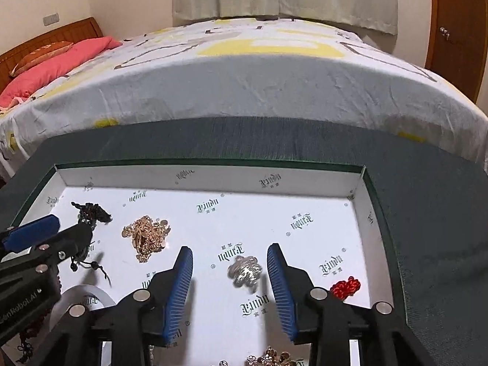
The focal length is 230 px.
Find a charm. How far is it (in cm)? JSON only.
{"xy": [244, 270], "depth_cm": 14.5}
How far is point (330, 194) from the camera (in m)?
0.177
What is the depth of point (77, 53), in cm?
89.6
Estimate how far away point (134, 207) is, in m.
0.195
